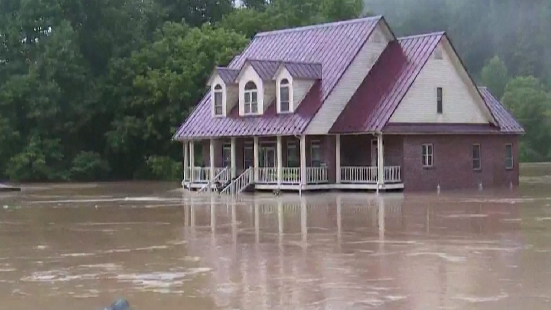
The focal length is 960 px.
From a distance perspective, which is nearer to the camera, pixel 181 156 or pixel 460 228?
pixel 460 228

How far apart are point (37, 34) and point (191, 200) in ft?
87.0

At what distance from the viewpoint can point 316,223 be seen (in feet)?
80.2

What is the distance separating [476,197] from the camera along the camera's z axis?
34708mm

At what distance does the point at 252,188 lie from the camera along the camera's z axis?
42.0 metres

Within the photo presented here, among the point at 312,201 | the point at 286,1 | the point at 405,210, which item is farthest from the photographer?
the point at 286,1

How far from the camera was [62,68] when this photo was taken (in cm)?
5660

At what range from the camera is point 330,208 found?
3030 cm

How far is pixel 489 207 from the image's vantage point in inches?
1136

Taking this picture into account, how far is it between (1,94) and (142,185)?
11210 mm

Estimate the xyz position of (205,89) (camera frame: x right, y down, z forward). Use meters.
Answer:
(-4.22, -3.91, 57.63)

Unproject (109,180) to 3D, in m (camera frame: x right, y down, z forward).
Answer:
(-10.31, 1.62, 59.70)

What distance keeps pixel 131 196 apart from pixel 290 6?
30672mm

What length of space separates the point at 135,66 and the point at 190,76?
4.34 meters

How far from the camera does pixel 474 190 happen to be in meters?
39.7

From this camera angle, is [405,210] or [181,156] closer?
[405,210]

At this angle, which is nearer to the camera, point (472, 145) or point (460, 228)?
point (460, 228)

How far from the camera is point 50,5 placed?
57.3 m

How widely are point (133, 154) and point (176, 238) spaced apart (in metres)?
40.8

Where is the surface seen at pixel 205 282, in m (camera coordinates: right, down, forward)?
(-1.06, 1.91, 14.43)

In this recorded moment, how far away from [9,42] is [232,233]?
40311 mm

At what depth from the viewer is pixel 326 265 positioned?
1597 centimetres

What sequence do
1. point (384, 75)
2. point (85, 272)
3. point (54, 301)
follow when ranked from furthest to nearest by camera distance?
point (384, 75) → point (85, 272) → point (54, 301)
